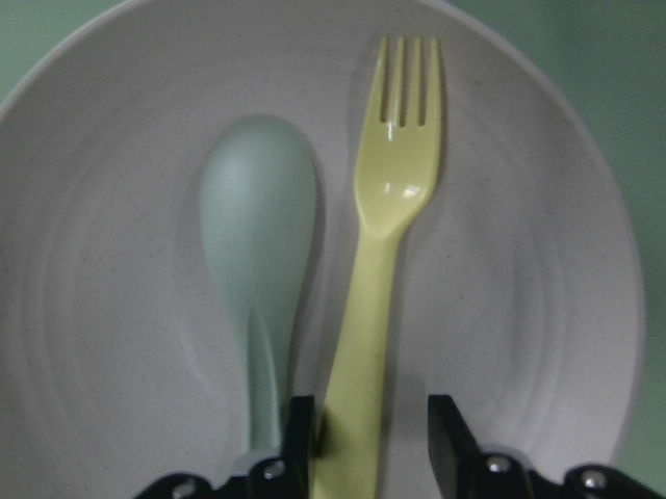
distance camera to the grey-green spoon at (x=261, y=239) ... 14.6 centimeters
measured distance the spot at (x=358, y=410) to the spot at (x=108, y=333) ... 8.5 centimeters
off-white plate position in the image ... (x=521, y=311)
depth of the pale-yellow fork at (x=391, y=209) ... 15.0 centimeters
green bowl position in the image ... not in view
